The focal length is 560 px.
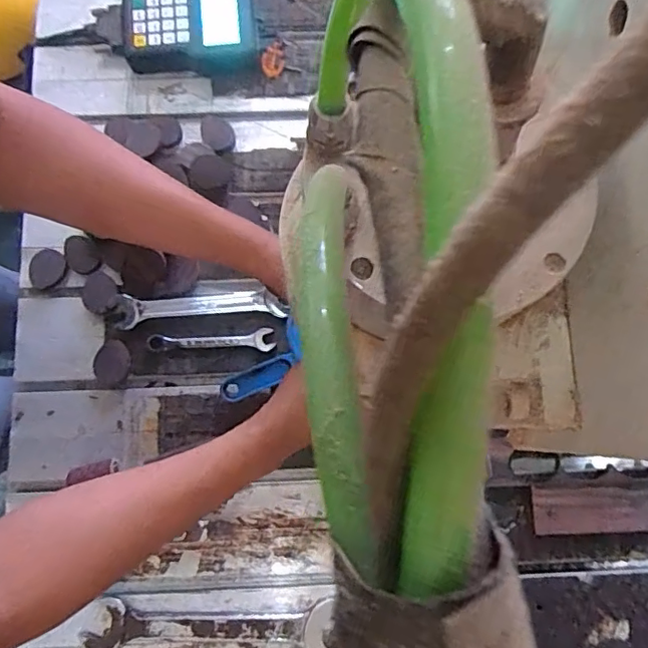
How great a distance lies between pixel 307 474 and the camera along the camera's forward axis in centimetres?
57.4

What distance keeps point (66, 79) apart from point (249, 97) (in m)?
0.215

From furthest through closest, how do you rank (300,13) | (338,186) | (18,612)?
1. (300,13)
2. (18,612)
3. (338,186)

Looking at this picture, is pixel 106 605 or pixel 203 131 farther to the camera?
pixel 203 131

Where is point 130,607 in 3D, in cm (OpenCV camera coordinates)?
(-18.7, 27.4, 54.1)

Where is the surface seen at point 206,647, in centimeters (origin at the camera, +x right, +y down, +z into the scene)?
(-11.4, 31.2, 53.8)

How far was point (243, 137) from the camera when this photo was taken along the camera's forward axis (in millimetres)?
640

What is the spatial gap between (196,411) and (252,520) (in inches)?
4.86

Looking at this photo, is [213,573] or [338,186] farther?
[213,573]

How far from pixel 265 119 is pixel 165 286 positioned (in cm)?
22.4

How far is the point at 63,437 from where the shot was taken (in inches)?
22.33

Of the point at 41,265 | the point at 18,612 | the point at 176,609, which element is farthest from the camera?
the point at 41,265

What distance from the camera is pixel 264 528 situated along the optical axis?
0.560 m

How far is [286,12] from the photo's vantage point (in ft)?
2.186

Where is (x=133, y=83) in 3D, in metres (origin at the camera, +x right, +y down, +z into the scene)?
(-0.220, -0.278, 0.647)

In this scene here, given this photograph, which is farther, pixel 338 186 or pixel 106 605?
pixel 106 605

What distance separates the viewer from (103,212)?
436mm

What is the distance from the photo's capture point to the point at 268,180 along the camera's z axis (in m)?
0.625

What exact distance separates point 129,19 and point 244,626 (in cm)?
65.3

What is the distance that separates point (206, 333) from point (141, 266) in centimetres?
10.1

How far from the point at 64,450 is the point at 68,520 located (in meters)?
0.176

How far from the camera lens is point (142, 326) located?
58.3 centimetres

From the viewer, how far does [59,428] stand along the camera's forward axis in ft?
1.875
